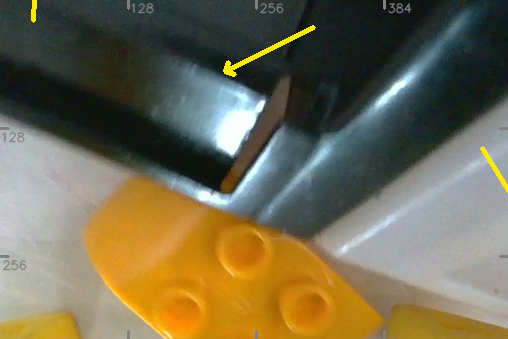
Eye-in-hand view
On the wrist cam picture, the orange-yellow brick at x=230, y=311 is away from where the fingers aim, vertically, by 0.9 cm up.
